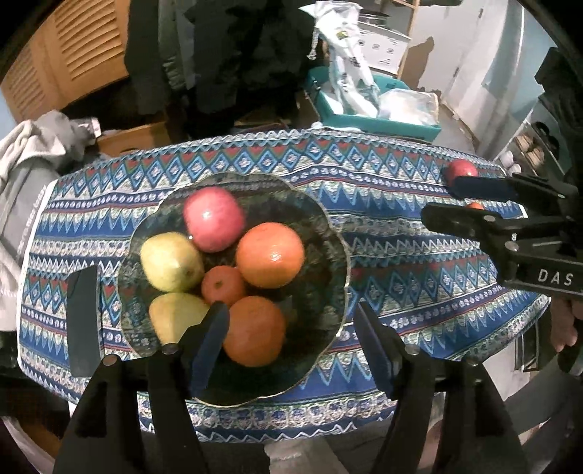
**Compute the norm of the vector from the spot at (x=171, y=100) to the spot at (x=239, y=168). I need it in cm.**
roughly 36.1 centimeters

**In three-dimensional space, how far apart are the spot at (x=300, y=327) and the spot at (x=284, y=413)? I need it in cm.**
roughly 9.0 centimeters

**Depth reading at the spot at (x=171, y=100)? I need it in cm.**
roughly 41.7 centimeters

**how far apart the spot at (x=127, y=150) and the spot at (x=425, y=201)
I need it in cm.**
roughly 91.8 centimeters

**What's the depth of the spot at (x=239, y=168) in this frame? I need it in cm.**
roughly 30.3 centimeters

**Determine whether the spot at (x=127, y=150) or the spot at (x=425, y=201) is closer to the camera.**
the spot at (x=425, y=201)

